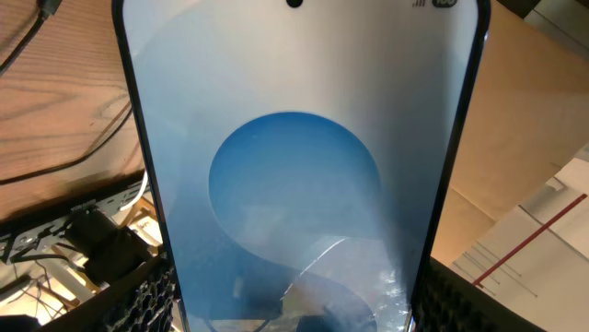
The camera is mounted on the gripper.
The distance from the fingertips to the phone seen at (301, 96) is 2.2 inches.
